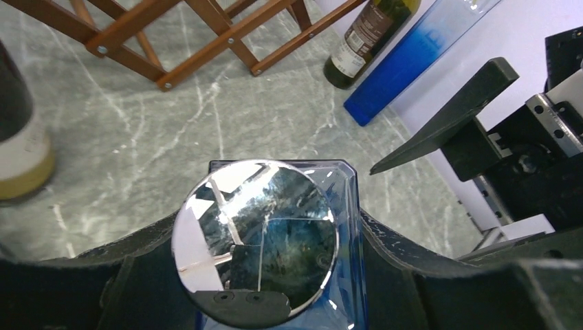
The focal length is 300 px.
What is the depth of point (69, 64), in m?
0.367
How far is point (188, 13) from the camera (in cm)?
50.7
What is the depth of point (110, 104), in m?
0.367
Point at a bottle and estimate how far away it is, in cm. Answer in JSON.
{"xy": [385, 14], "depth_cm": 46.7}
